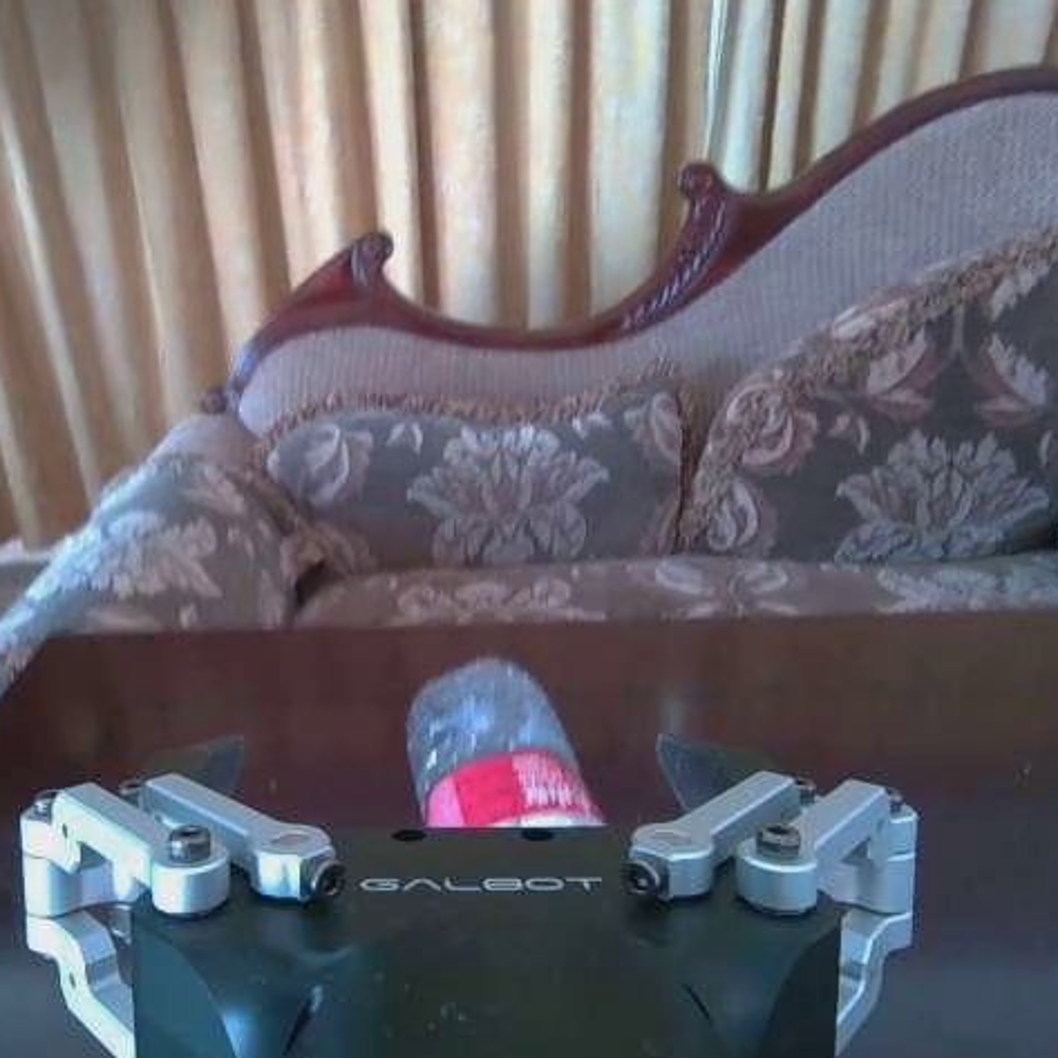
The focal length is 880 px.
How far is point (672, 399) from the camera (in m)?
1.422
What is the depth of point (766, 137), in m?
1.929
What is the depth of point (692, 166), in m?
1.490
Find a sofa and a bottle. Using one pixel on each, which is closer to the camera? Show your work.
Sofa: at (629, 459), depth ≈ 140.3 cm
Bottle: at (493, 750), depth ≈ 31.3 cm
Comparison: 31.3 < 140.3
Answer: bottle
